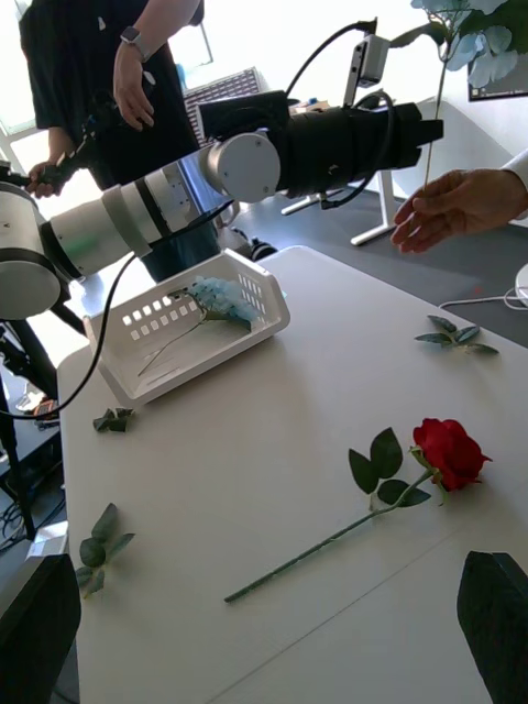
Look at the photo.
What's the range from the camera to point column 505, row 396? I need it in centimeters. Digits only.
60.0

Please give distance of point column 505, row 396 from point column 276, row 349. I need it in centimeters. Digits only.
40.2

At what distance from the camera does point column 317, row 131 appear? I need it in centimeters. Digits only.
44.8

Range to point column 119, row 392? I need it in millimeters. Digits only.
770

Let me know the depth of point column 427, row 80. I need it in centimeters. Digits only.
248.8

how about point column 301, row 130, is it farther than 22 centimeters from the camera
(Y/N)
Y.

